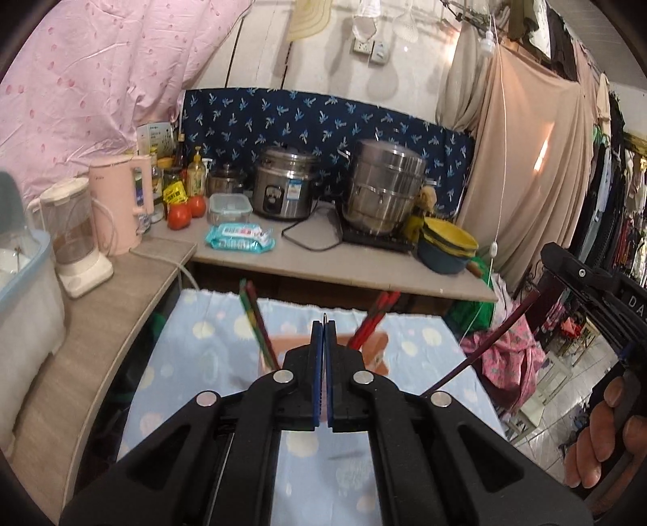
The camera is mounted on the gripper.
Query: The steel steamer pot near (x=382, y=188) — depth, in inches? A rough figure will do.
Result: 31
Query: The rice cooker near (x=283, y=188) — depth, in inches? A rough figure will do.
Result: 33
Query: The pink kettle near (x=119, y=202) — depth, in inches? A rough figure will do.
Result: 17
